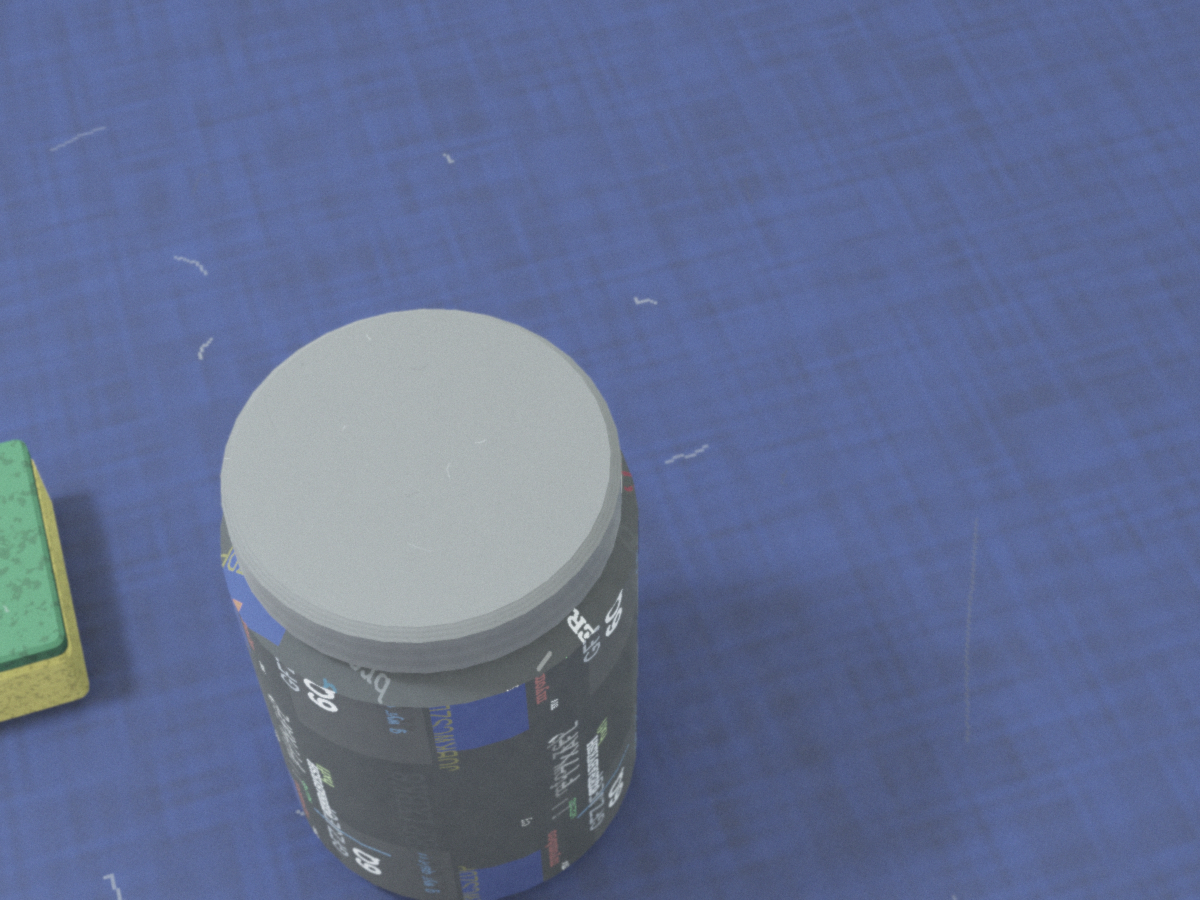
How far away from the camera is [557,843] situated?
41.7 cm

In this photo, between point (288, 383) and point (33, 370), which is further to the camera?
point (33, 370)

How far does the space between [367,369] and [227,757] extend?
128mm

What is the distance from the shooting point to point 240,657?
18.39 inches

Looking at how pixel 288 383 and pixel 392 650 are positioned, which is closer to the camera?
pixel 392 650

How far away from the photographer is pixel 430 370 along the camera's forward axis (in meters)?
0.366

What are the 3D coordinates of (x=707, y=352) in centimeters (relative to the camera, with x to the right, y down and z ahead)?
(2.8, -2.5, 51.6)

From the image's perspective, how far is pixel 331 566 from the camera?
0.343m

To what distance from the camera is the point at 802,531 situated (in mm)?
485

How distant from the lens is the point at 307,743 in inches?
15.02

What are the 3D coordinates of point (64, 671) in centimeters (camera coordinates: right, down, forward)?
(-12.1, 5.0, 44.8)

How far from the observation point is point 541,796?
0.393 m

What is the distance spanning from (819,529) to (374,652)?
172mm

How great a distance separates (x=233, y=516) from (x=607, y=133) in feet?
0.799

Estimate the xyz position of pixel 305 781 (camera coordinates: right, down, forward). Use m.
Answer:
(-0.060, 0.068, 0.405)

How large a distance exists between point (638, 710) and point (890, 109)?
0.669 ft

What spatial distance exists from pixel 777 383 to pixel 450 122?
0.421 feet

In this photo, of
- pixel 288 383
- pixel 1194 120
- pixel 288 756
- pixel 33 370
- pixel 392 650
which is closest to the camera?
pixel 392 650

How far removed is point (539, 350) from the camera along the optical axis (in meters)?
0.369

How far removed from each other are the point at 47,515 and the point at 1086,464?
0.837 feet

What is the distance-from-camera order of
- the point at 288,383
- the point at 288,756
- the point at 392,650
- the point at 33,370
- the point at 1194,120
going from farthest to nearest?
the point at 1194,120
the point at 33,370
the point at 288,756
the point at 288,383
the point at 392,650

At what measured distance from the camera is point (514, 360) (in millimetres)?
367

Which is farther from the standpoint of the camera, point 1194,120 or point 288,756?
point 1194,120
